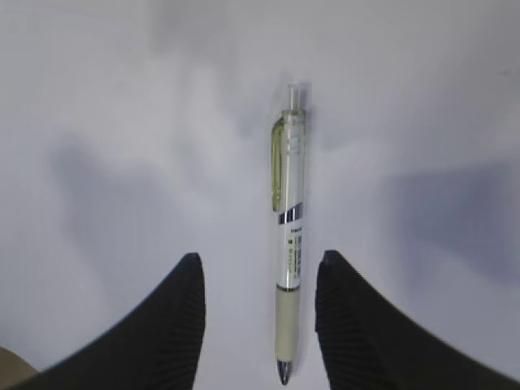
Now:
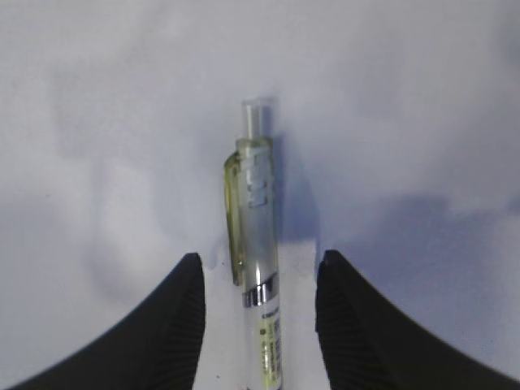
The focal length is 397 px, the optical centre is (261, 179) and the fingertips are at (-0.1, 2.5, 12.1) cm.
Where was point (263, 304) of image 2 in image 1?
[292, 222]
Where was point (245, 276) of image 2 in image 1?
[281, 204]
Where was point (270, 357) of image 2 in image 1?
[294, 261]
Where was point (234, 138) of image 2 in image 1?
[281, 108]
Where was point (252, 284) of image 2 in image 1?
[285, 209]
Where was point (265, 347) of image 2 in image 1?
[291, 253]
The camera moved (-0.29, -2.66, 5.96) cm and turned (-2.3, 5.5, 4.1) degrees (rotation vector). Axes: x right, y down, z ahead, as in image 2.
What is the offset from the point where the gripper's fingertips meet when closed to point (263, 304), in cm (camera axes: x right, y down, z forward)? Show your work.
Same point in image 1: (292, 222)
Lens distortion: small
Without the rotation = (292, 222) rotated by (2.3, -5.5, -4.1) degrees = (256, 205)
Shift in y = 205 - 304 = -99 px
Pixels from centre = 205 - 179 = 26 px
Depth = (focal length × move down - pixels from centre × move ahead) / shift = (397 × (-2.66) - 26 × 5.96) / (-99) = (-1056.02 - 154.96) / (-99) = -1210.98 / (-99) = 12.2 cm
Right of the camera = (x - centre x) × depth / focal length = (263 - 261) × 12.2 / 397 = 0.1 cm
Down from the camera = (y - centre y) × depth / focal length = (304 - 179) × 12.2 / 397 = 3.8 cm
From the fingertips = (right, down, depth) - fingertips = (0.1, 3.8, 12.2) - (-0.1, 2.5, 12.1) = (0.2, 1.3, 0.1) cm
Is that point where the fingertips would close? maybe
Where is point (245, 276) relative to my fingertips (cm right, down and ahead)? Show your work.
Same point in image 1: (281, 204)
Lens distortion: small
Without the rotation = (281, 204) rotated by (2.3, -5.5, -4.1) degrees = (244, 188)
Shift in y = 188 - 276 = -88 px
Pixels from centre = 188 - 179 = 9 px
Depth = (focal length × move down - pixels from centre × move ahead) / shift = (397 × (-2.66) - 9 × 5.96) / (-88) = (-1056.02 - 53.64) / (-88) = -1109.66 / (-88) = 12.6 cm
Right of the camera = (x - centre x) × depth / focal length = (245 - 261) × 12.6 / 397 = -0.5 cm
Down from the camera = (y - centre y) × depth / focal length = (276 - 179) × 12.6 / 397 = 3.1 cm
From the fingertips = (right, down, depth) - fingertips = (-0.5, 3.1, 12.6) - (-0.1, 2.5, 12.1) = (-0.4, 0.6, 0.5) cm
Is that point where the fingertips would close? yes
